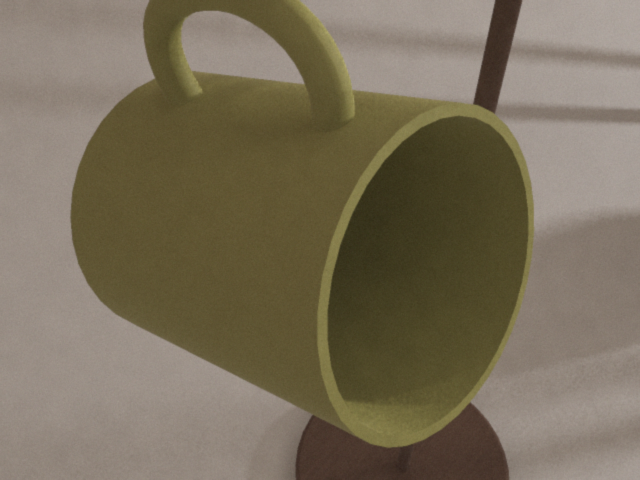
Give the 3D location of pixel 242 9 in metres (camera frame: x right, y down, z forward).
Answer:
(-0.017, -0.050, 0.178)

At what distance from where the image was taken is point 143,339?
26.60 inches

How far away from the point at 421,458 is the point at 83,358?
282 millimetres

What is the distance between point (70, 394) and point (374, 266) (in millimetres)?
450

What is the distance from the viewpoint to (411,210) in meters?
0.25

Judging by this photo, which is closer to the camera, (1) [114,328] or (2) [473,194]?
(2) [473,194]

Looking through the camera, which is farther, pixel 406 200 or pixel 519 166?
pixel 406 200

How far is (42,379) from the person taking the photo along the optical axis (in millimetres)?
651

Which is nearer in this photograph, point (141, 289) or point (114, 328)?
point (141, 289)

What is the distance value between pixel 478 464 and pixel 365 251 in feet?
1.25

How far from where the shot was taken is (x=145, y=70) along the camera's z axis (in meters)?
0.89

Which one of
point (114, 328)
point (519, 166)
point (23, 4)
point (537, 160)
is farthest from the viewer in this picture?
point (23, 4)

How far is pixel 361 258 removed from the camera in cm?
26.7

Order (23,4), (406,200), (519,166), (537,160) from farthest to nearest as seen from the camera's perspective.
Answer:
1. (23,4)
2. (537,160)
3. (406,200)
4. (519,166)

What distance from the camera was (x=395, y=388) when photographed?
0.748 ft

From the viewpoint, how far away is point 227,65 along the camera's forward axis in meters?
0.90

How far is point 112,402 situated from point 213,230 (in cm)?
48.5

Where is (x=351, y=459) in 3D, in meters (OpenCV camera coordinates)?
(0.023, 0.161, 0.597)

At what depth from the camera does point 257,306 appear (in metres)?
0.18

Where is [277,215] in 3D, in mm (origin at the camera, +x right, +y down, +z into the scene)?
(-9, -5, 179)

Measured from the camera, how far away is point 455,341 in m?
0.23

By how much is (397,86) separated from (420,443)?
421mm

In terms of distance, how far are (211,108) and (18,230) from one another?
0.59m
